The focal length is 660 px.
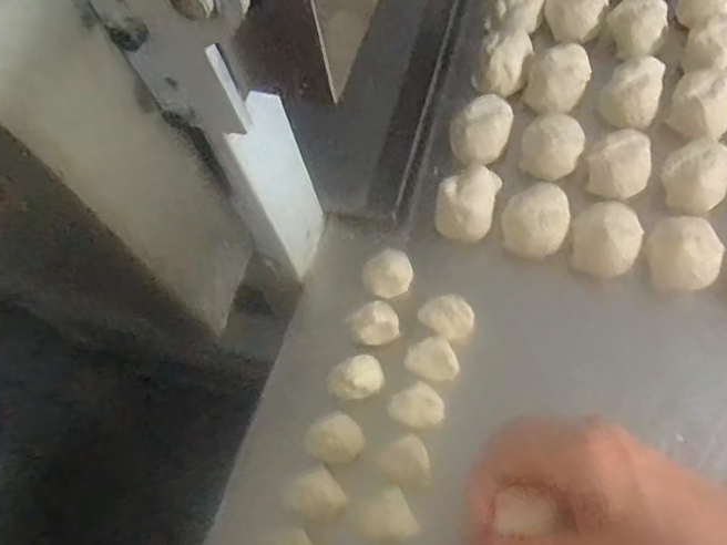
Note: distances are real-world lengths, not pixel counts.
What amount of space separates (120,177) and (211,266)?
0.363 ft

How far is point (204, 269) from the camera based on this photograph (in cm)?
39.8

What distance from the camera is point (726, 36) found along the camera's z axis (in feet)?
1.64

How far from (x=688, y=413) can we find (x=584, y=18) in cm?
33.1

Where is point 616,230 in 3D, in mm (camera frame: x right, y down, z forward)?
(178, -29, 455)

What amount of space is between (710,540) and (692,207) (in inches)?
11.07

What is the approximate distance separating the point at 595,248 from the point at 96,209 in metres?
0.33

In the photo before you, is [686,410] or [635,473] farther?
[686,410]

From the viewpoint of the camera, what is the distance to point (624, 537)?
272 mm

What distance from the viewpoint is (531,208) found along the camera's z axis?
46.6 centimetres

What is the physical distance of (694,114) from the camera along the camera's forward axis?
492mm

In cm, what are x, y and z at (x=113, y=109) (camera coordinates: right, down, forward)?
(-10.6, -7.0, 28.4)

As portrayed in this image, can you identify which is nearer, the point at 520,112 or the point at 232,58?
the point at 232,58

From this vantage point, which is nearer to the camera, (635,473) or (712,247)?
(635,473)

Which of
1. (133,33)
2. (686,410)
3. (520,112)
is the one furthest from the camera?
(520,112)

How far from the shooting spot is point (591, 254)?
0.47 metres

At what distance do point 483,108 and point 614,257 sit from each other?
0.15 m

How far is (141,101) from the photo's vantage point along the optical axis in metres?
0.30

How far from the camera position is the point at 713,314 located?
0.46 metres

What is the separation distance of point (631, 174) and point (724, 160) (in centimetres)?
6.6

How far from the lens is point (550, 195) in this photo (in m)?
0.47

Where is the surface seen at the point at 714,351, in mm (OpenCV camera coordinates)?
(245, 55, 451)

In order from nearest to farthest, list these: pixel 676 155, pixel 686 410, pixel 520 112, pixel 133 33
pixel 133 33 → pixel 686 410 → pixel 676 155 → pixel 520 112
